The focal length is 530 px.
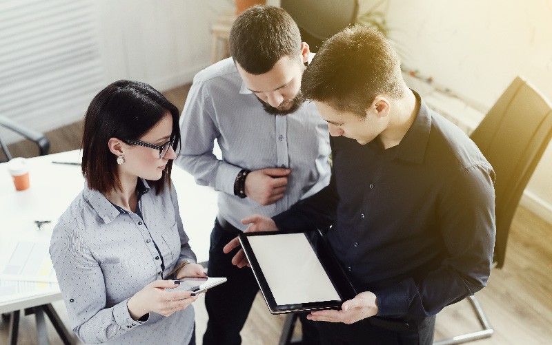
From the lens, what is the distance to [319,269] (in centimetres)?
158

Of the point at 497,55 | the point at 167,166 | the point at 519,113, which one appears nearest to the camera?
the point at 167,166

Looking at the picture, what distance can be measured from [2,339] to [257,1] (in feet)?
9.37

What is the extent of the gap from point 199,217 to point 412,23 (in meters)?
2.49

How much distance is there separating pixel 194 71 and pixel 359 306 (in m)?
3.53

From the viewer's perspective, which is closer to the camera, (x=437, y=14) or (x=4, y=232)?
(x=4, y=232)

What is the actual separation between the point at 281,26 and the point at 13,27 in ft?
8.80

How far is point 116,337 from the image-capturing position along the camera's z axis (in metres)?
1.53

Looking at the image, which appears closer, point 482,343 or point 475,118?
point 482,343

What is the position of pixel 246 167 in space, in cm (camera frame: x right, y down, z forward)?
(-10, -2, 190)

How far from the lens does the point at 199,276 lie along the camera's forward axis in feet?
5.30

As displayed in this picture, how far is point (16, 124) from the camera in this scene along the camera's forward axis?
2727 millimetres

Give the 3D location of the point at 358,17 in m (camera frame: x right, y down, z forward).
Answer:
(0.62, -1.16, 3.97)

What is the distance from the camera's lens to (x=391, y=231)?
147 centimetres

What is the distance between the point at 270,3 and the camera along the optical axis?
4.64 m

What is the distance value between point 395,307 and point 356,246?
0.22 meters

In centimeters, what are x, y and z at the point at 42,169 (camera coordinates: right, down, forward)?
(-104, -2, 236)

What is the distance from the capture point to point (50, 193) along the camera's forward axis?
2230 millimetres

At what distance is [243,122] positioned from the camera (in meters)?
1.81

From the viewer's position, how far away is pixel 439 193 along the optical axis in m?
1.35

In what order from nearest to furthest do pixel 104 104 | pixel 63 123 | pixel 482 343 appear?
pixel 104 104 < pixel 482 343 < pixel 63 123

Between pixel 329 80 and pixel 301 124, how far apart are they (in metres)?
0.49

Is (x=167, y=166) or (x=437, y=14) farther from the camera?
(x=437, y=14)
